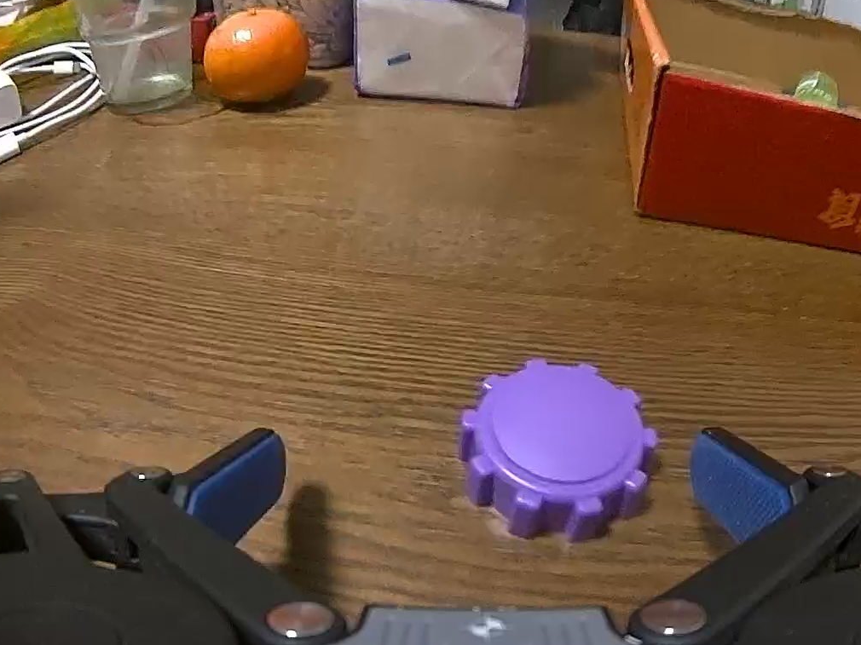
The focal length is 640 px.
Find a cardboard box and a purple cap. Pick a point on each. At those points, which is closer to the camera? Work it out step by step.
Cardboard box: pixel (722, 148), depth ~ 25.5 cm
Purple cap: pixel (557, 448), depth ~ 16.1 cm
Compare the depths: 16.1 < 25.5
Closer: purple cap
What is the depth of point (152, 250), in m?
0.243
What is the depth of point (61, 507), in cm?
8.1
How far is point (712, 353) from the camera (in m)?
0.218
